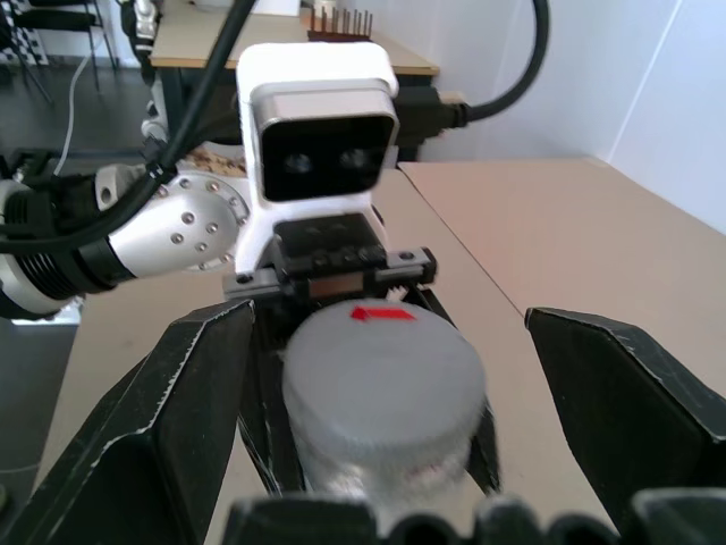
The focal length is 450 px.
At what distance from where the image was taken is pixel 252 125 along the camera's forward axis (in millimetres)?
130

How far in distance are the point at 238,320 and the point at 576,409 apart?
0.068 m

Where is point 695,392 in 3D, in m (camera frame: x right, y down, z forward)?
(0.048, 0.017, 0.063)

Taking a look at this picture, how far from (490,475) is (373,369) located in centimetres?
5.0

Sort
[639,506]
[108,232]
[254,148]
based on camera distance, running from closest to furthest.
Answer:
[639,506] → [254,148] → [108,232]

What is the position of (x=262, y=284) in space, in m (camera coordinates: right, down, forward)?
(-0.032, 0.004, 0.151)

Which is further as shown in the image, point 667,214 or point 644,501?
point 667,214

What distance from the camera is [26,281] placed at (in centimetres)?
22.0

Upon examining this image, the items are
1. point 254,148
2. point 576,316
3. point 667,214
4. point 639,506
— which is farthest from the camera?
point 667,214

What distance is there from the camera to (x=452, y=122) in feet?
0.532

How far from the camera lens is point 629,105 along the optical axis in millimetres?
751

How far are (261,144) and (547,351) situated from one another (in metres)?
0.091

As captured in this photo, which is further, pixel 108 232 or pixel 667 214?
pixel 667 214

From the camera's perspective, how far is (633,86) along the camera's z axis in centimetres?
74.0

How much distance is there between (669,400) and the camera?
62mm

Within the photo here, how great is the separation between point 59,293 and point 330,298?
0.166 metres

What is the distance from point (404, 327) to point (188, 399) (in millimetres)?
62

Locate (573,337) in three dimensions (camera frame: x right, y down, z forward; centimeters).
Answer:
(4.1, 1.2, 8.5)

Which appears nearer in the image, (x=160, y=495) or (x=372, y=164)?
(x=160, y=495)

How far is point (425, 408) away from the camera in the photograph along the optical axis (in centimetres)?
9.4

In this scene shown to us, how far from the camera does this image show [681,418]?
61mm

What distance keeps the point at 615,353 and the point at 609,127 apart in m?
0.868

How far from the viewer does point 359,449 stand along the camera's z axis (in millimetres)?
87
